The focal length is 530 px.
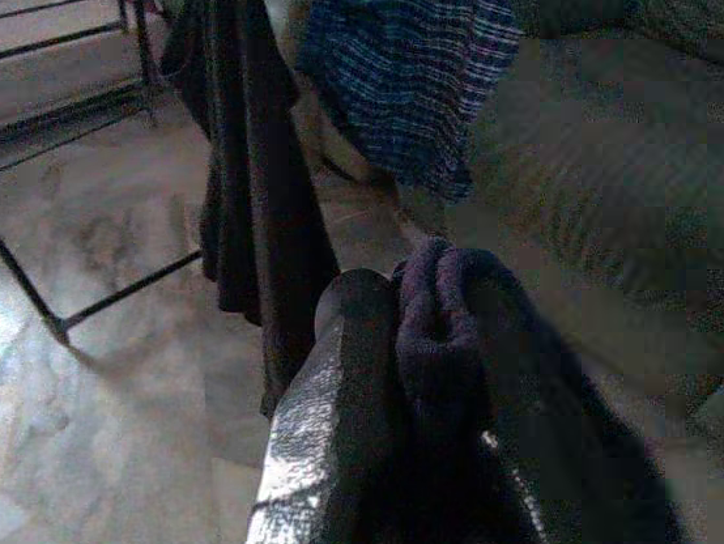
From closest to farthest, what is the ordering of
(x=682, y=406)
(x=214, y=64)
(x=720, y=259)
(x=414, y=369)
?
(x=414, y=369), (x=214, y=64), (x=720, y=259), (x=682, y=406)

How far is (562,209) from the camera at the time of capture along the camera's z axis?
0.686 m

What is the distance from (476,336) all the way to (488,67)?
0.558 m

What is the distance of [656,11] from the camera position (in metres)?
0.925

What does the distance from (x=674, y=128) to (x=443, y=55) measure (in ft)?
1.069

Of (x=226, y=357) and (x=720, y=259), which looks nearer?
(x=720, y=259)

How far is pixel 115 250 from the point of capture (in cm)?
115.8

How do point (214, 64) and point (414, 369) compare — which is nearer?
point (414, 369)

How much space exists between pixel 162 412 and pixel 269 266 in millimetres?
493

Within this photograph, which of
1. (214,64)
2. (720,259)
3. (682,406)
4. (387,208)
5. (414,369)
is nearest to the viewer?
(414,369)

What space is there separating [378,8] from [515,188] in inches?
12.16

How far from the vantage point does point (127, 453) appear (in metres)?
0.831

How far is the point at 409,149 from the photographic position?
25.70 inches

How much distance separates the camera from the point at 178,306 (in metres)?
1.030

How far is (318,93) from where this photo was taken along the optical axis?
2.017 feet

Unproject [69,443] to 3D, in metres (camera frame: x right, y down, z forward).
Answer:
(-0.457, 0.270, 0.843)

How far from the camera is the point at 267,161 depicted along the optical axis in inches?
18.07

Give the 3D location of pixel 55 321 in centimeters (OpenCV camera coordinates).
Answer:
(-53.8, 8.6, 94.6)

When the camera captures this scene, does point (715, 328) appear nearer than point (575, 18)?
Yes

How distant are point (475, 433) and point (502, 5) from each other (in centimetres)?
57.1

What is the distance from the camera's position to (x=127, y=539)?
746mm

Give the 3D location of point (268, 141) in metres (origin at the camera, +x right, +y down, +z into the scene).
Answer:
(-0.079, -0.110, 0.453)

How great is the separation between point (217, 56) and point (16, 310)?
2.777 ft
